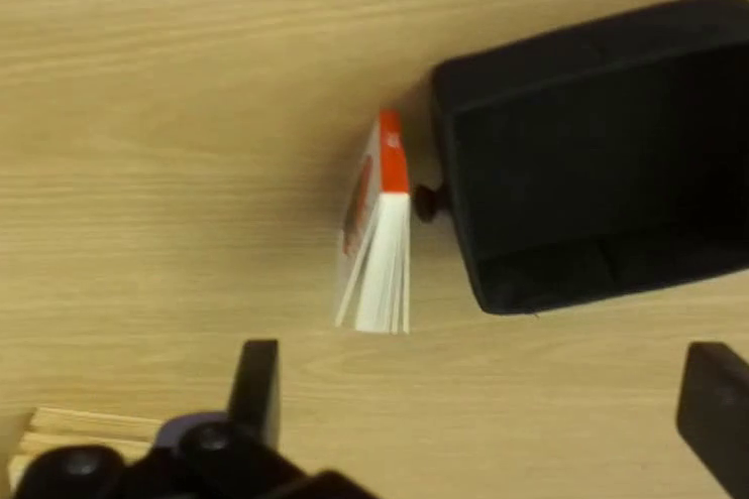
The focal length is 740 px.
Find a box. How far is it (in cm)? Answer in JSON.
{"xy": [609, 51], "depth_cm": 37.0}
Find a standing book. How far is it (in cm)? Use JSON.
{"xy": [385, 225], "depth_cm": 36.9}
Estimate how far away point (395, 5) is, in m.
0.402
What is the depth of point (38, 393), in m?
0.571
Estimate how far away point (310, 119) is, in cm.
44.0
